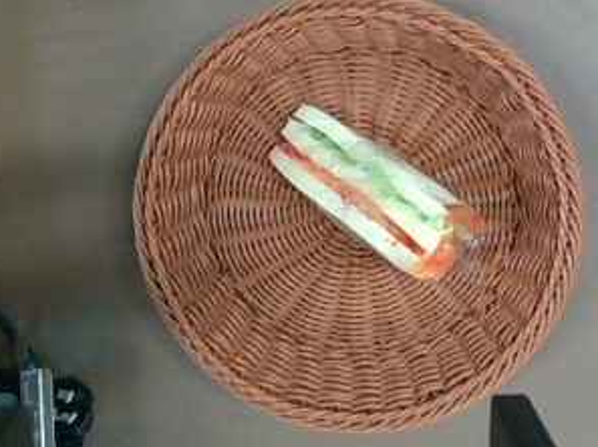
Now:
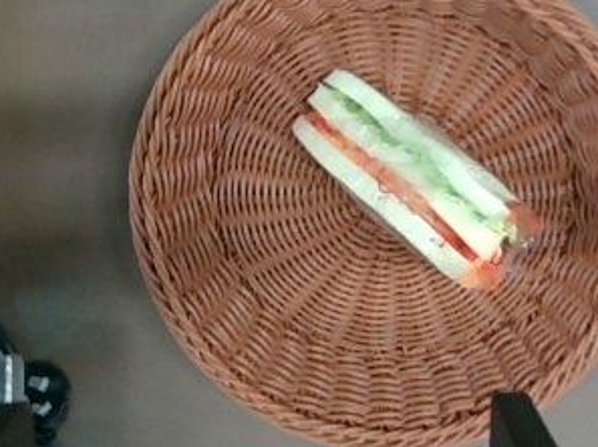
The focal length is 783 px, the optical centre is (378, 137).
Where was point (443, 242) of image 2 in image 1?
[396, 241]
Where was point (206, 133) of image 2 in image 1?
[196, 167]
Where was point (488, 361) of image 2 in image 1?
[454, 347]
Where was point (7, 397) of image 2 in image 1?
[39, 406]
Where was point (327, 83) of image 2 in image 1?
[295, 117]
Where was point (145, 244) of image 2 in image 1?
[150, 265]
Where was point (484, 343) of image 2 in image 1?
[450, 332]
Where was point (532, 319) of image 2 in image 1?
[490, 307]
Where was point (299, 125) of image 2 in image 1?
[274, 155]
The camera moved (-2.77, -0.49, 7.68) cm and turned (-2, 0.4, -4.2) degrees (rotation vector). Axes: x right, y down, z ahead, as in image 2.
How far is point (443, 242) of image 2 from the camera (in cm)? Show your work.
Match in image 1: (396, 241)
Lens distortion: small
Corrected for the turn = (396, 241) rotated by (2, -0.4, 4.2) degrees = (384, 214)
Parallax in x = 384 − 443 = -59 px
Pixels from centre = 384 − 378 = 6 px
Depth = (focal length × move right − pixels from centre × move ahead) / parallax = (783 × (-2.77) − 6 × 7.68) / (-59) = (-2168.91 − 46.08) / (-59) = -2214.99 / (-59) = 37.5 cm
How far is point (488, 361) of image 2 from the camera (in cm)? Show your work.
Match in image 1: (454, 347)
Lens distortion: small
Corrected for the turn = (454, 347) rotated by (2, -0.4, 4.2) degrees = (433, 323)
Parallax in x = 433 − 488 = -55 px
Pixels from centre = 433 − 378 = 55 px
Depth = (focal length × move right − pixels from centre × move ahead) / parallax = (783 × (-2.77) − 55 × 7.68) / (-55) = (-2168.91 − 422.4) / (-55) = -2591.31 / (-55) = 47.1 cm
